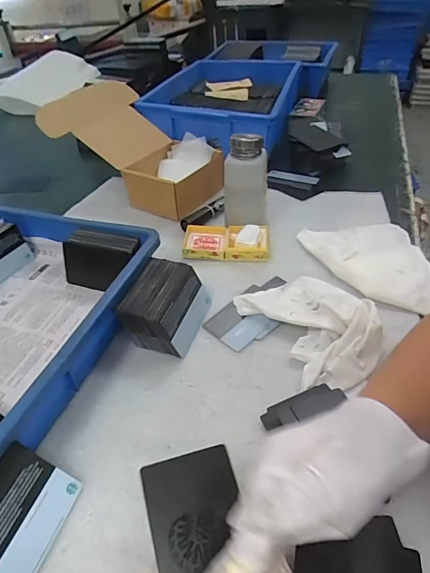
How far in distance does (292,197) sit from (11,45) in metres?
1.897

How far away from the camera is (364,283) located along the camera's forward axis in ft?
1.476

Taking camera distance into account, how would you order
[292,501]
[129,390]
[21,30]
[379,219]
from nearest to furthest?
[292,501] < [129,390] < [379,219] < [21,30]

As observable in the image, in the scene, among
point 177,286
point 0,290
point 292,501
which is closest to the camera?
point 292,501

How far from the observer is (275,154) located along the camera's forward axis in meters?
0.681

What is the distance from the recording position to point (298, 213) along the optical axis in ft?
1.882

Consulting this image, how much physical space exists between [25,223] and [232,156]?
270 mm

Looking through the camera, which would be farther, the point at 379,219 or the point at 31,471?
the point at 379,219

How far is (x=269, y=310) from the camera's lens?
41.2 centimetres

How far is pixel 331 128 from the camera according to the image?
2.207 feet

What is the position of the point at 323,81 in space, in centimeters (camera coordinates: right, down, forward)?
(26.5, -50.3, 96.6)

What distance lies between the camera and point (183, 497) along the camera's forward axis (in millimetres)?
221

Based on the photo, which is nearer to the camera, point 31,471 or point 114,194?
point 31,471

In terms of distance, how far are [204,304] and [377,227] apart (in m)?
0.278

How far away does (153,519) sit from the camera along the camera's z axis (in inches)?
8.35

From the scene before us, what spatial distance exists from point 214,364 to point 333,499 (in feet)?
0.674

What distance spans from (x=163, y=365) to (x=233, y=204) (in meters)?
0.236

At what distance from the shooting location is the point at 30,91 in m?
0.983

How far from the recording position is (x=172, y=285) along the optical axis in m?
0.402

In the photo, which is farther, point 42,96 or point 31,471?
point 42,96

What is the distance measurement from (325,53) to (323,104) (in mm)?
284

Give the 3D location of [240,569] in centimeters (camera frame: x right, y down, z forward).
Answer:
(1.1, 13.0, 18.1)

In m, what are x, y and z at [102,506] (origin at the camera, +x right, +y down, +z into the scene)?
(-0.084, 0.164, 0.295)
